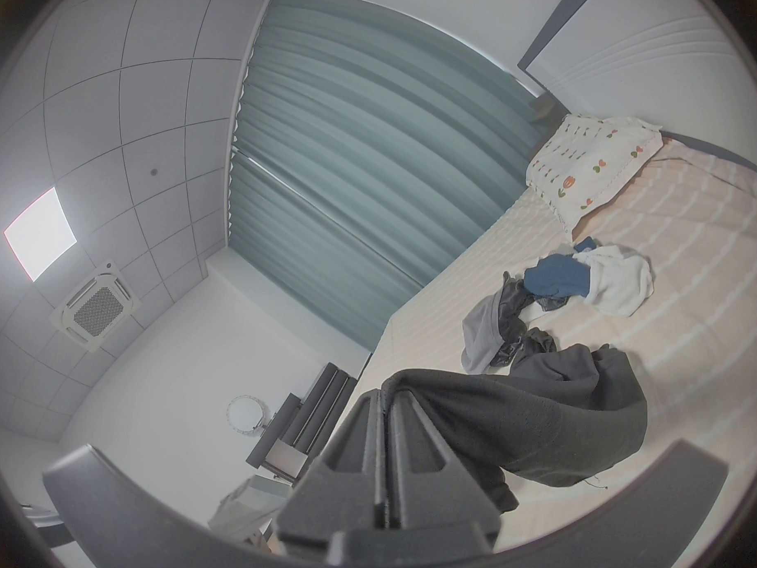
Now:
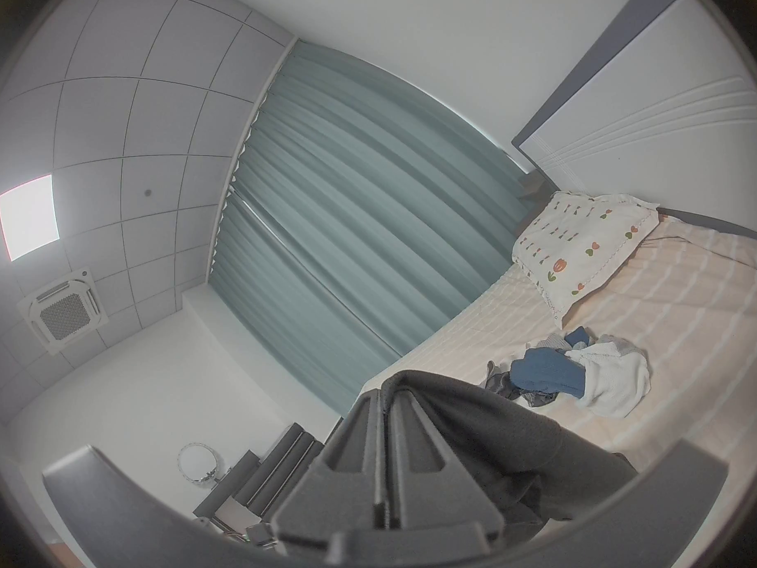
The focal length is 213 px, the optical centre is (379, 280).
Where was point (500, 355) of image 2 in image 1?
[516, 269]
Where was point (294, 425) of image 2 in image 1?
[329, 365]
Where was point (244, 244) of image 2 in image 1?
[257, 201]
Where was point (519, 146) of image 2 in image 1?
[526, 69]
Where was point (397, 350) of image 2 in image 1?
[419, 282]
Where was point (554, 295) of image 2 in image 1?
[564, 210]
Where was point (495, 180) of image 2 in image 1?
[505, 105]
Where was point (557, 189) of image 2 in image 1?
[568, 112]
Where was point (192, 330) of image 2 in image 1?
[222, 293]
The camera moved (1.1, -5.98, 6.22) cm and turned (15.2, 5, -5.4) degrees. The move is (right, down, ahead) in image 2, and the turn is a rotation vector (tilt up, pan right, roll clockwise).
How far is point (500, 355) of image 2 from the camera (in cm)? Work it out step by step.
Match in image 1: (516, 269)
Lens distortion: too large to triangulate
Depth: about 63.4 cm
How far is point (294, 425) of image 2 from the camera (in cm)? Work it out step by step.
Match in image 1: (329, 365)
Lens distortion: too large to triangulate
Depth: about 227.7 cm
